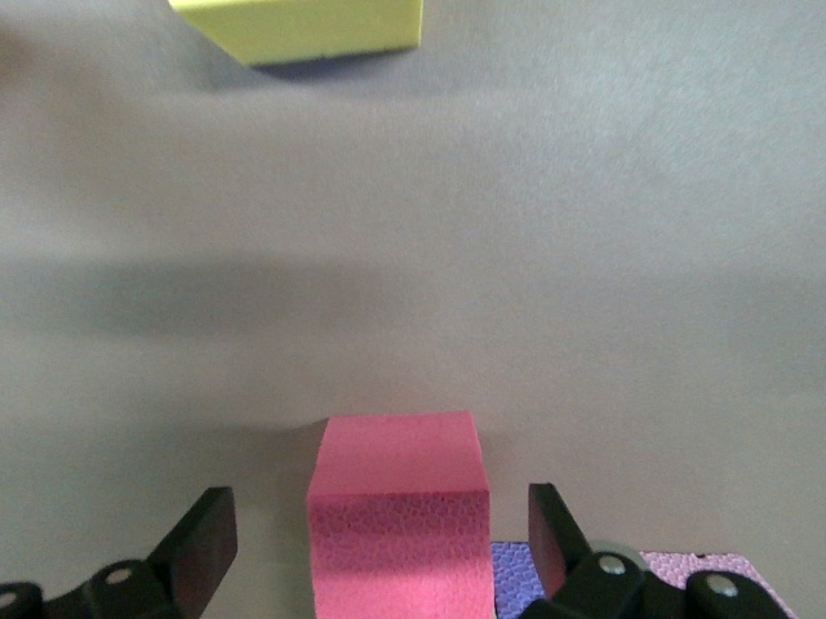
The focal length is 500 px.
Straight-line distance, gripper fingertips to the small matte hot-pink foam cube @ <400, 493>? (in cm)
1.0 centimetres
